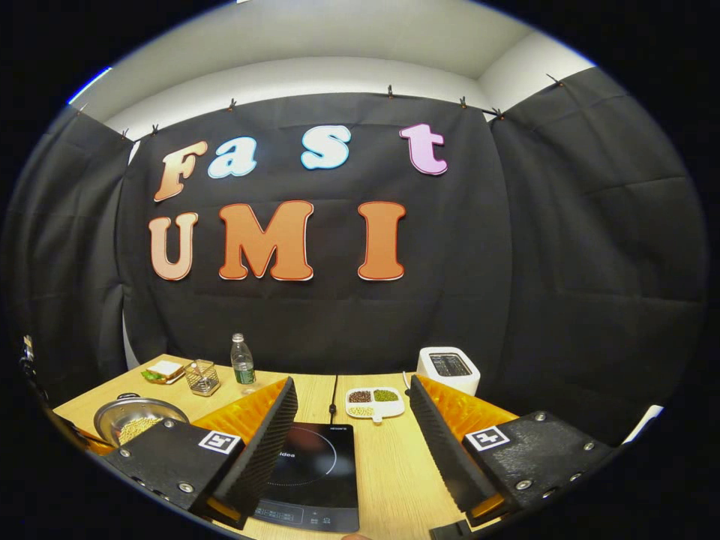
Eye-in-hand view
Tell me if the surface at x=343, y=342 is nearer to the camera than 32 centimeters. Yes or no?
no

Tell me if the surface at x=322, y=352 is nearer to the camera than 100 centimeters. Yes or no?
yes

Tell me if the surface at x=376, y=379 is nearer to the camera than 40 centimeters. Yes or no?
no

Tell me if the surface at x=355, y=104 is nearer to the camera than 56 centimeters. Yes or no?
no

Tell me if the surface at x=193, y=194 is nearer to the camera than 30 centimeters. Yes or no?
no

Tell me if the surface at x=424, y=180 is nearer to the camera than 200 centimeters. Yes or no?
yes

